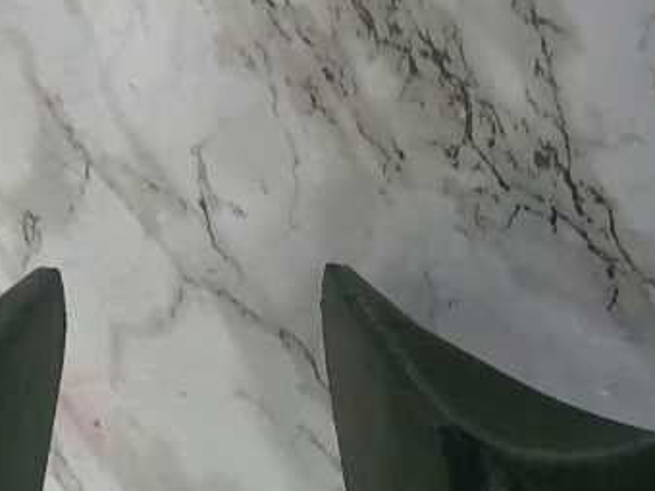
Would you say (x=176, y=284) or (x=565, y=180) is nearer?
(x=565, y=180)

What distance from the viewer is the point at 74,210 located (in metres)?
0.208

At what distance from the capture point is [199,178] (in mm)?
182

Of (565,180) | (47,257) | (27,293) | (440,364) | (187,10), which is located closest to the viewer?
(440,364)

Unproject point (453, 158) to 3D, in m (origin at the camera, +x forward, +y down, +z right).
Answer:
(0.151, -0.017, 0.024)

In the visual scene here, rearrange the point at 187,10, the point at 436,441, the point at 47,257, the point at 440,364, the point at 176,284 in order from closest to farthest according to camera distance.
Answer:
the point at 436,441
the point at 440,364
the point at 187,10
the point at 176,284
the point at 47,257

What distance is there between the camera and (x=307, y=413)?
19.7 cm

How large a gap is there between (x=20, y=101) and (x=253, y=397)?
0.341 ft

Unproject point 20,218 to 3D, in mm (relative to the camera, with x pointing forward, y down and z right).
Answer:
(221, -8, -93)

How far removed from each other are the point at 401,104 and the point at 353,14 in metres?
0.020

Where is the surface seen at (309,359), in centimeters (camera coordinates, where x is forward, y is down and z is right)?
(18.9, 2.8, -0.5)

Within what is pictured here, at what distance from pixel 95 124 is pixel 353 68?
0.076m

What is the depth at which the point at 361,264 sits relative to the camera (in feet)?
0.561

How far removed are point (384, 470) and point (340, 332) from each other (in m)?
0.033

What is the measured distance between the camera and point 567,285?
152 mm

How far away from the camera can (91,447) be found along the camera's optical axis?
9.81 inches

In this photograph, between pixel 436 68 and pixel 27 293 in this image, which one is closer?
pixel 27 293

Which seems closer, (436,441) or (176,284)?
(436,441)

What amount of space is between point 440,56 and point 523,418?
8.4cm

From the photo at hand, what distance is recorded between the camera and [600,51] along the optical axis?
132 mm

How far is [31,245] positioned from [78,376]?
0.045 metres

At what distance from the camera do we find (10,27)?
0.628 ft

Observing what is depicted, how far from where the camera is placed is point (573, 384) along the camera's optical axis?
0.160 m
